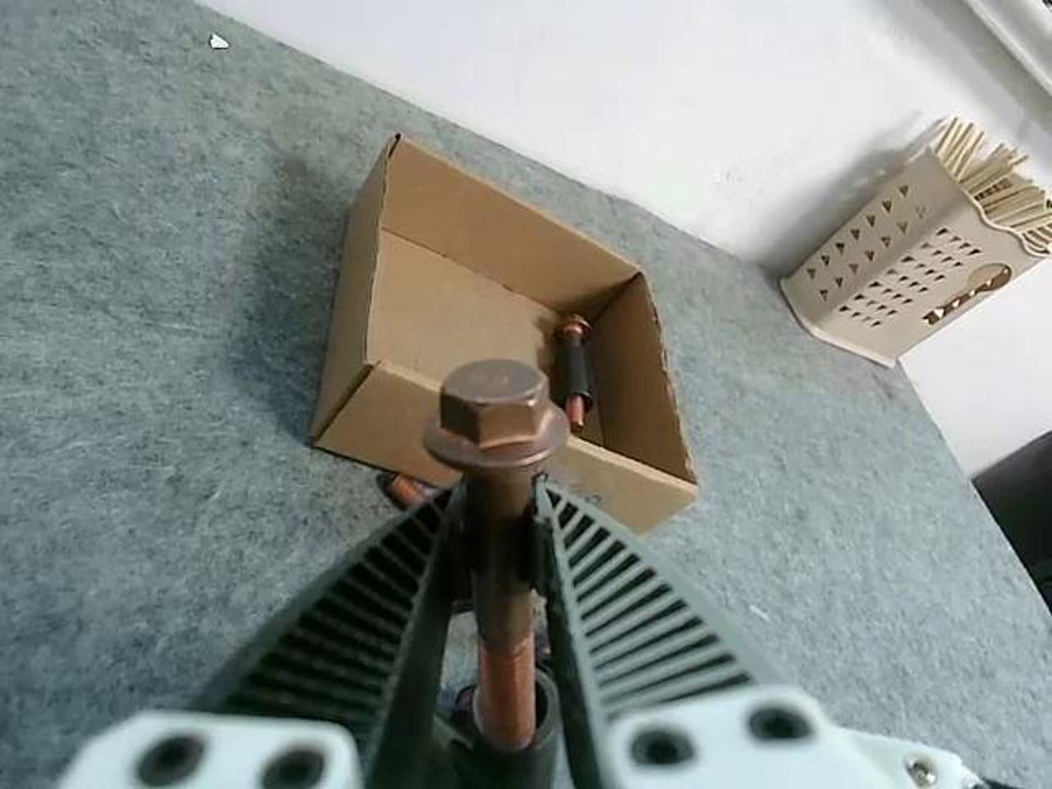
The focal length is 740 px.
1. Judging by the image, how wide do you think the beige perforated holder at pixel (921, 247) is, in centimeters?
15.5 cm
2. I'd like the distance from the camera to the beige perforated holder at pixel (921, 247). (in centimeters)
57.4 cm
